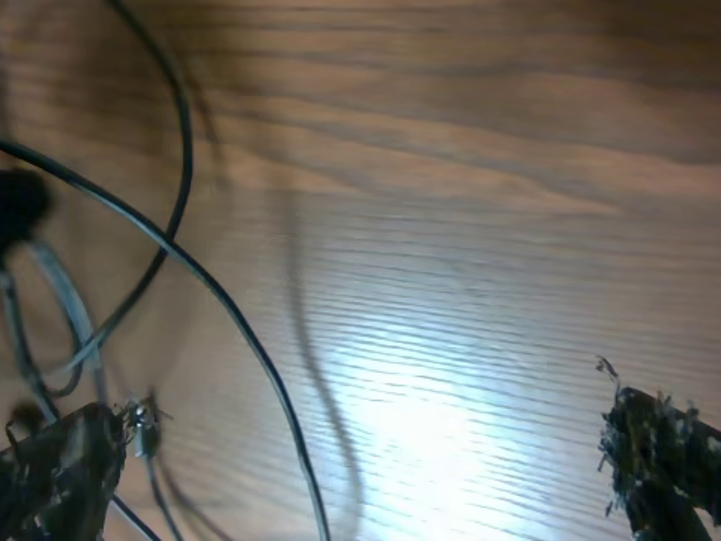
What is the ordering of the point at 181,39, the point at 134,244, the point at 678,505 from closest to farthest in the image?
the point at 678,505 → the point at 181,39 → the point at 134,244

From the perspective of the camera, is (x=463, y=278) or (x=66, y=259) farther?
(x=66, y=259)

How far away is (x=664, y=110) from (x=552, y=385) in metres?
0.115

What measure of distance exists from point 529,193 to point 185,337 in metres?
0.191

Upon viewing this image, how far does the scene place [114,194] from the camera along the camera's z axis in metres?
0.264

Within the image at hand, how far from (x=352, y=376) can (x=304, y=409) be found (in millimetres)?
34

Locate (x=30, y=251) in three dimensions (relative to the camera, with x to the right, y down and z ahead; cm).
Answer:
(-20.3, -1.2, 29.4)

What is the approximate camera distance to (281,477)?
26.4cm

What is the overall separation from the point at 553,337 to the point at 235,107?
0.585ft

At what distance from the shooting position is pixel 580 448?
0.209 m

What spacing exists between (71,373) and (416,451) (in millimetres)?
221

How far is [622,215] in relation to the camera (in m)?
0.188

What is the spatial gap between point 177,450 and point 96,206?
0.149 metres

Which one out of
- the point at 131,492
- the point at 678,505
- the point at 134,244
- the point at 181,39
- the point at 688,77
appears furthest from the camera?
the point at 131,492

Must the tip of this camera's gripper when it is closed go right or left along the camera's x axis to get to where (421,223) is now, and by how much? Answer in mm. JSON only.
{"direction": "right", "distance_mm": 29}

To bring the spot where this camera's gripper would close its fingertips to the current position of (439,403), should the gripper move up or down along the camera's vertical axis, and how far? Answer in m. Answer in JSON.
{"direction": "down", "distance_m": 0.027}

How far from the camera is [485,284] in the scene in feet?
0.688

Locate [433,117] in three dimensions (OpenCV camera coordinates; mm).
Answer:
(30, -64, 204)

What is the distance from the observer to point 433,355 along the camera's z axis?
22.3 cm

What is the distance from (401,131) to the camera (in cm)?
20.9

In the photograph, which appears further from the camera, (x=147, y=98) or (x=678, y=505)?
(x=147, y=98)

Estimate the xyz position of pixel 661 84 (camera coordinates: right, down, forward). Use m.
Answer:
(0.109, -0.067, 0.176)

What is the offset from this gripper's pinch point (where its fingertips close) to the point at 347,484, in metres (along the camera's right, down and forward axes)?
(-0.004, 0.076, 0.156)

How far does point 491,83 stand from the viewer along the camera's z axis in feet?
0.637

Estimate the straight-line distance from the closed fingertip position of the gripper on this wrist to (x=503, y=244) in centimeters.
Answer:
13.3

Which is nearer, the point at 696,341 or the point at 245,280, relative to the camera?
the point at 696,341

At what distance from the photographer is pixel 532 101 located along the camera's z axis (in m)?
0.191
